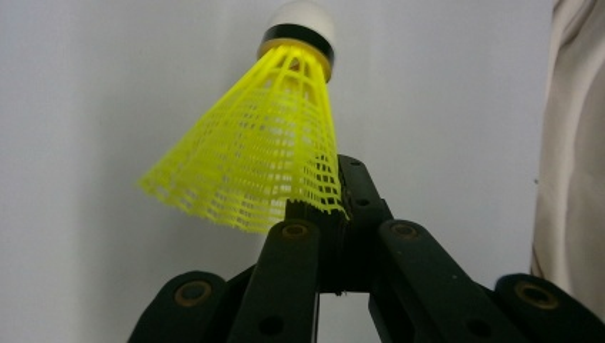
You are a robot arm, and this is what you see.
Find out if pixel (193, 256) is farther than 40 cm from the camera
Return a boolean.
false
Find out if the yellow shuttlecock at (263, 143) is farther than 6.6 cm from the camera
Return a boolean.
true
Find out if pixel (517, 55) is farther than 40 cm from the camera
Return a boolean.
false
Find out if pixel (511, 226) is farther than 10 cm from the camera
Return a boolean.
true
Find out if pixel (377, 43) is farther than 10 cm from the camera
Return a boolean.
true
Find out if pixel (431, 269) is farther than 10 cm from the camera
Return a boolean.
false
